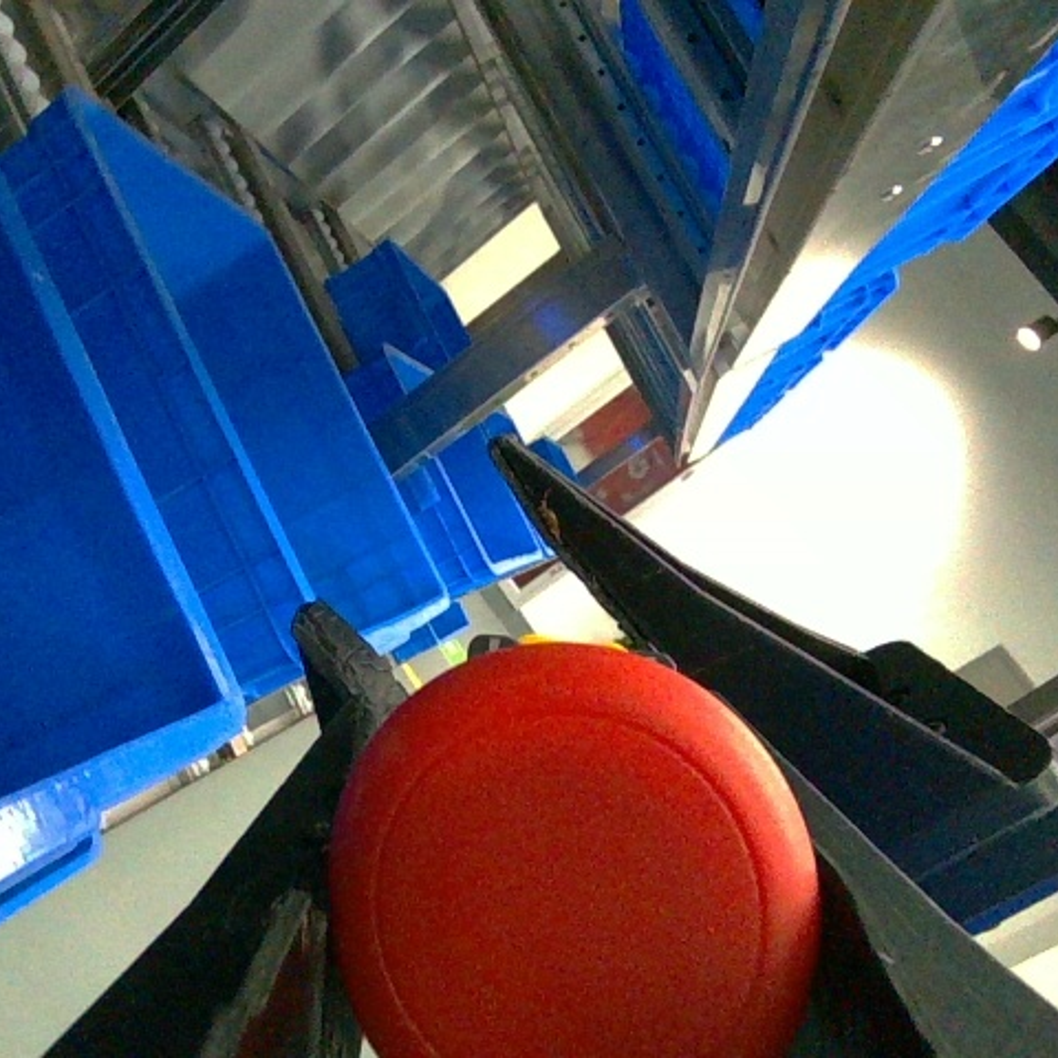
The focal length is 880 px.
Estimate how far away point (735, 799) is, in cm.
6.6
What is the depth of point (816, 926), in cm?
6.7
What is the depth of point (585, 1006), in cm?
6.5
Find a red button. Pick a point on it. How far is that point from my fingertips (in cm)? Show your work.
Where the fingertips would meet: pixel (511, 725), depth ≈ 10.2 cm
Red button: pixel (571, 865), depth ≈ 6.6 cm
Ahead = object depth - fingertip depth = 6.6 - 10.2 = -3.6 cm
Right of the fingertips ≈ 0.1 cm
Down from the fingertips ≈ 0.3 cm
Total distance = √(ahead² + right² + down²) = √((-3.6)² + 0.1² + 0.3²) = 3.6 cm
